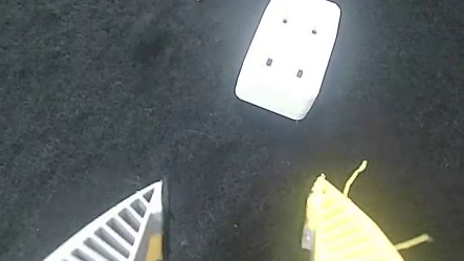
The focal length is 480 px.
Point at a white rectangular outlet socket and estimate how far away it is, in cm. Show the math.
Pixel: (286, 61)
Opposite edges: (254, 36), (327, 64)
Apparent size = sqrt((327 - 254)**2 + (64 - 36)**2) = 78 px
Physical size ~ 2.9 cm
Distance from the camera = focal length * physical size / apparent size = 480 * 2.9 / 78 = 17.8 cm
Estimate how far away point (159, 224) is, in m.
0.116
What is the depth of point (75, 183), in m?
0.174
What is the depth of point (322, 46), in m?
0.180
